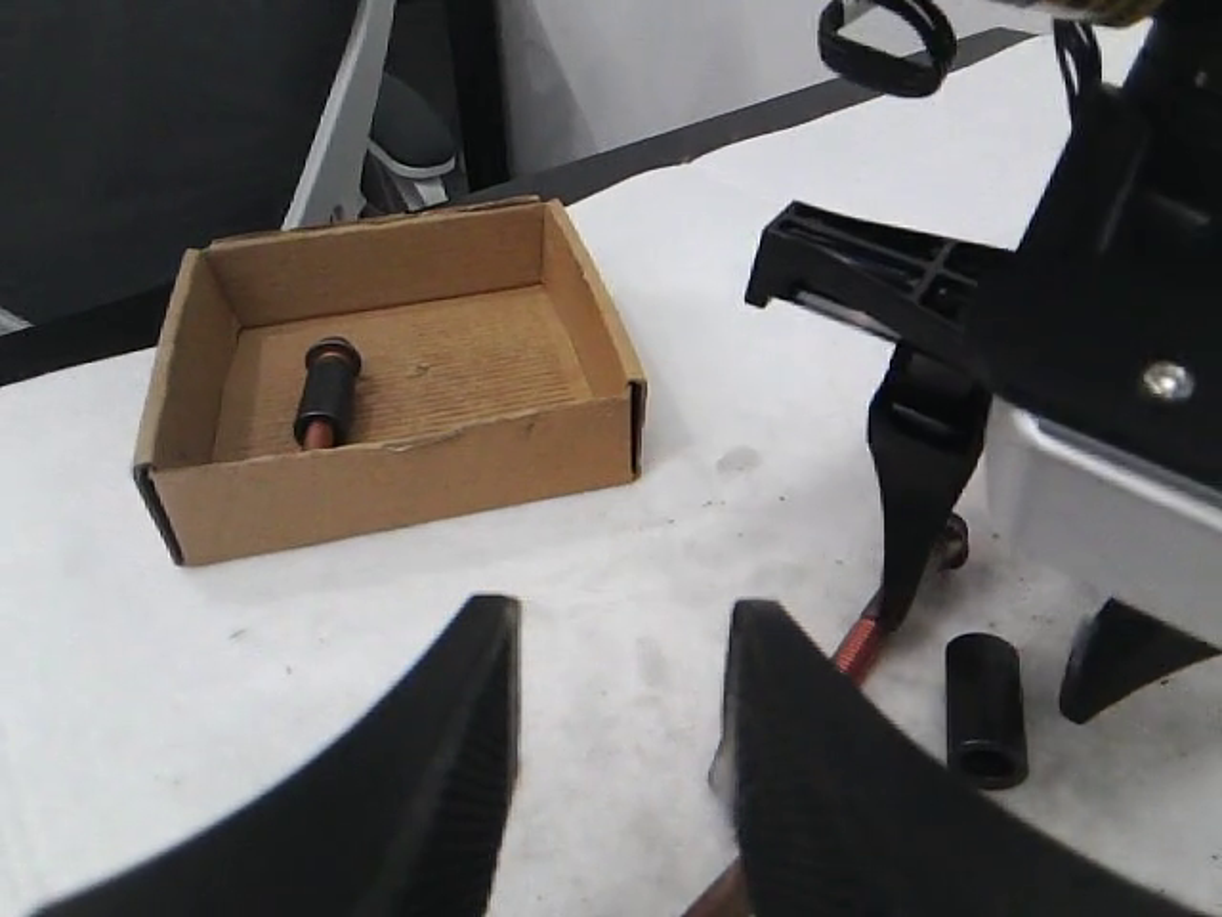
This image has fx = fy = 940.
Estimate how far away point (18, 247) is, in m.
0.622
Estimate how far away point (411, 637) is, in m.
0.269
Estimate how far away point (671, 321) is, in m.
0.409
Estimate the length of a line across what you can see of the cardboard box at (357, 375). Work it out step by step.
Real size: about 15.3 cm
Endpoints: (143, 415), (622, 328)
Apparent size = sqrt((622 - 143)^2 + (415 - 328)^2) = 487 px
